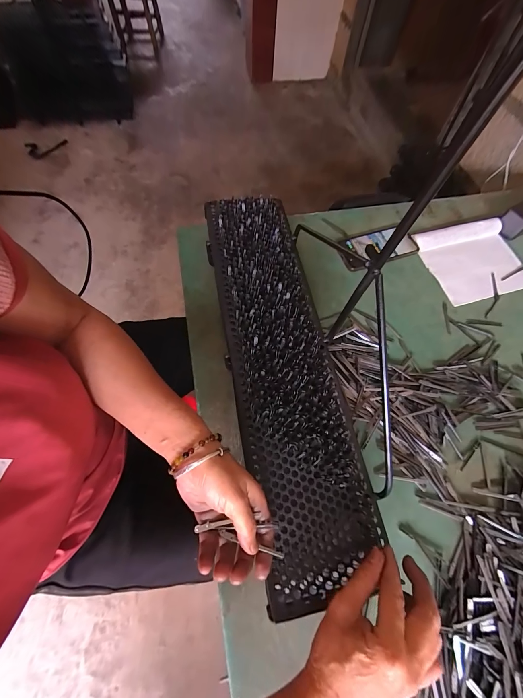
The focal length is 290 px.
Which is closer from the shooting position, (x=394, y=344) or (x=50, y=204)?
(x=394, y=344)

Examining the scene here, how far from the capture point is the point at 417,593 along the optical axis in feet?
0.84

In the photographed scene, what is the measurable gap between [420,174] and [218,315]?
1145mm

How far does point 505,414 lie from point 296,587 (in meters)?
0.41

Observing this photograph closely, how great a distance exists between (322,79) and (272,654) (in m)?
2.69

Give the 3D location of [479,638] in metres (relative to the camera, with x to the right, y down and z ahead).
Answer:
(0.249, 0.330, 0.327)

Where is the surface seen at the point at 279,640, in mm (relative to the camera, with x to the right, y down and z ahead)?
(20, 332, 326)

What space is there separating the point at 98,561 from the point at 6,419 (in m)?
0.28

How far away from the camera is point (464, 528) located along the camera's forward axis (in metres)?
0.39

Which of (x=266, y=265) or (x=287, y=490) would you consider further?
(x=266, y=265)

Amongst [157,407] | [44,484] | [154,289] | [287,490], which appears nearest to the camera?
[44,484]

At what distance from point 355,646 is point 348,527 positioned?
0.11 metres

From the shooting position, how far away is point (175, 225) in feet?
4.79

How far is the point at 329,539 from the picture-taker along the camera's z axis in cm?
32.1

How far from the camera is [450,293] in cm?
55.5

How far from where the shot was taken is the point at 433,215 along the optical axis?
61.4cm

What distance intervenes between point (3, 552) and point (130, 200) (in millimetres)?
1877

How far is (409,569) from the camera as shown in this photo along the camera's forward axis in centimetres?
27.9

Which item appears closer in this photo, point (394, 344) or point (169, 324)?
point (394, 344)

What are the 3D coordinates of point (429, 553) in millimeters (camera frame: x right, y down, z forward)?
(217, 265, 372)

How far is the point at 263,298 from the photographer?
16.53 inches

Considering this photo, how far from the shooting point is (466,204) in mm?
668

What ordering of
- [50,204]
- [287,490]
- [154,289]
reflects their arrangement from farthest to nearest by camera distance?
[50,204]
[154,289]
[287,490]
